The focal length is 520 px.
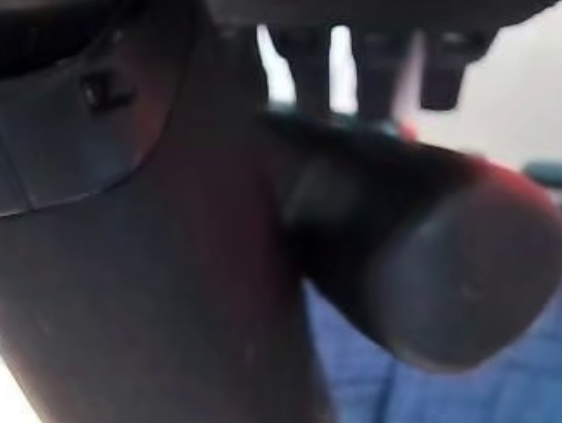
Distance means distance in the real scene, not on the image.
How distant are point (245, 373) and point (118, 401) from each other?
0.017 meters

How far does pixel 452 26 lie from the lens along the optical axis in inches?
3.07

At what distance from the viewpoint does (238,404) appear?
7.6 centimetres

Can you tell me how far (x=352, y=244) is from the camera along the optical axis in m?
0.079

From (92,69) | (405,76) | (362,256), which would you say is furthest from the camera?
(405,76)

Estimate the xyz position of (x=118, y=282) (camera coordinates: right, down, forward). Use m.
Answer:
(-0.019, 0.008, 0.065)

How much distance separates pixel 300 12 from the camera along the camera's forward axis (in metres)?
0.078

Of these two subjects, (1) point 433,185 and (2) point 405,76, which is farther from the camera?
(2) point 405,76

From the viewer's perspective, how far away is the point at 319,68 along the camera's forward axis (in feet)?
0.394

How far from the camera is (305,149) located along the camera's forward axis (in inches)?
3.67

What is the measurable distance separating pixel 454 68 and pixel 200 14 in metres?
0.069

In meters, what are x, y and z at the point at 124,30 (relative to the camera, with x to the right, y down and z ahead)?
(-0.017, -0.020, 0.057)

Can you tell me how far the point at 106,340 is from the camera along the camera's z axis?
68 mm

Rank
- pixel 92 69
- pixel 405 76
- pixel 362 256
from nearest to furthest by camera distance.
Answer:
pixel 92 69 < pixel 362 256 < pixel 405 76

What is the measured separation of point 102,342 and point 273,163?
4.1 centimetres

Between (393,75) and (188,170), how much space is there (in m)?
0.070

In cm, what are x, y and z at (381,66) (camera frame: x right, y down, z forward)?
(2.3, -3.3, 11.5)

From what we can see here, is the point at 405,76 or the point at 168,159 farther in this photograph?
the point at 405,76

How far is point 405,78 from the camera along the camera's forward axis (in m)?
0.118

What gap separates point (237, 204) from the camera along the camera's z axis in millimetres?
69

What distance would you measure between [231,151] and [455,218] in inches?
1.32
